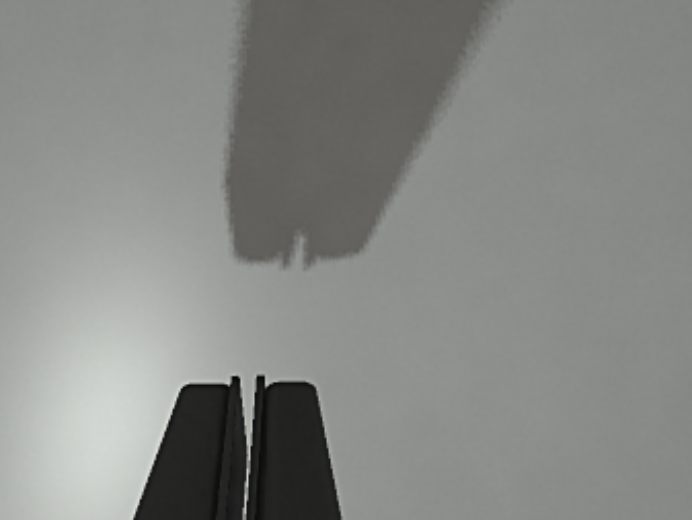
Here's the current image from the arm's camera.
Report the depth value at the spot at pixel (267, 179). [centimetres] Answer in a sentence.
From where the picture was taken, the spot at pixel (267, 179) is about 10.4 centimetres away.
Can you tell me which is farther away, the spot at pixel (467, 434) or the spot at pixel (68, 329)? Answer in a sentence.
Comparing how far the spot at pixel (467, 434) and the spot at pixel (68, 329) are from the camera, the farther is the spot at pixel (467, 434).
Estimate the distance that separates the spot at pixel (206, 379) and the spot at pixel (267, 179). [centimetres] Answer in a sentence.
Taking depth into account, the spot at pixel (206, 379) and the spot at pixel (267, 179) are 3.8 centimetres apart.
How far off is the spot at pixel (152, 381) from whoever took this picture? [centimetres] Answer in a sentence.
From the viewpoint of this photo, the spot at pixel (152, 381) is 12.7 centimetres away.
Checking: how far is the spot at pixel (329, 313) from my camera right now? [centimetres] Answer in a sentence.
In camera coordinates, the spot at pixel (329, 313) has a depth of 12.0 centimetres.
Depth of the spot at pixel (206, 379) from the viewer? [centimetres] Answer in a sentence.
By my estimate, the spot at pixel (206, 379) is 12.7 centimetres from the camera.
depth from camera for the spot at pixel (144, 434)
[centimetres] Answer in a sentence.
From where the picture was taken, the spot at pixel (144, 434) is about 13.5 centimetres away.
